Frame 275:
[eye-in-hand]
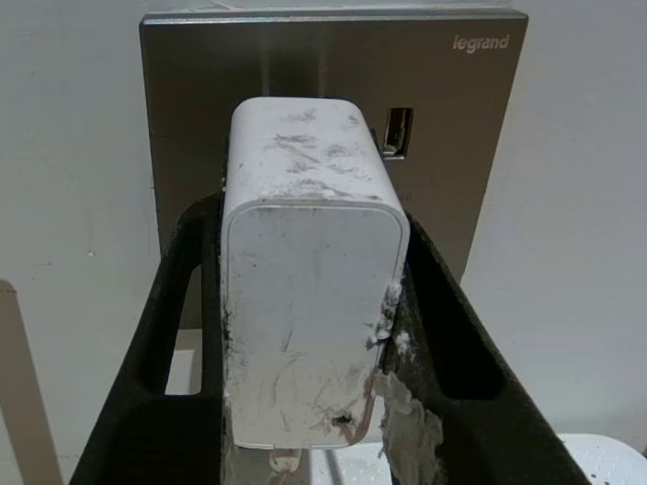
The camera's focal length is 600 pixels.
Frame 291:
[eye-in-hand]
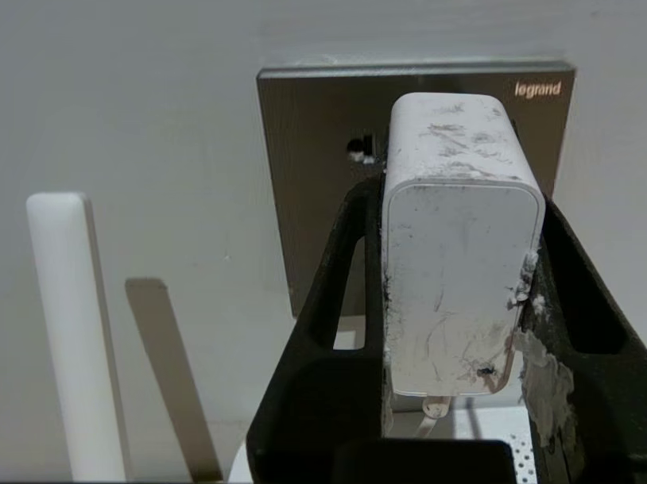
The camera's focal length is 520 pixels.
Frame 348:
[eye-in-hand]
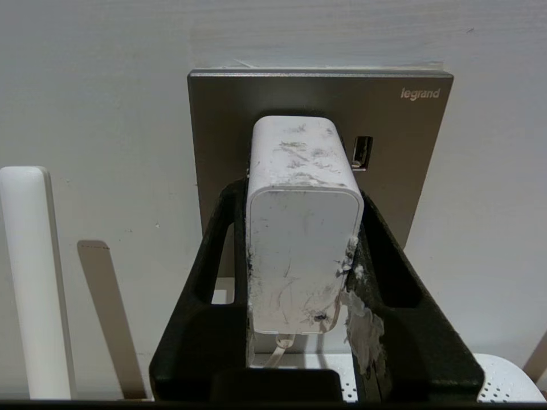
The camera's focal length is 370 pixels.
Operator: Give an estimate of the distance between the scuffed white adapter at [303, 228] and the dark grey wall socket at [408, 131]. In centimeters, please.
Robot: 6.4
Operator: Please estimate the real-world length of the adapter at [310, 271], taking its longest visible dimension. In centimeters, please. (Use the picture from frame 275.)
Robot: 7.3
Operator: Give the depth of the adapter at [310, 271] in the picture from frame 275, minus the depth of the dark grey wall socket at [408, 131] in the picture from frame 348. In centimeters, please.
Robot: -3.3
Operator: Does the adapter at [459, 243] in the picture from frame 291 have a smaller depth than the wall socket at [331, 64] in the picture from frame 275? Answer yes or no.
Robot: yes
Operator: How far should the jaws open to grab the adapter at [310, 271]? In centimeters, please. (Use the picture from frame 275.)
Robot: 3.1
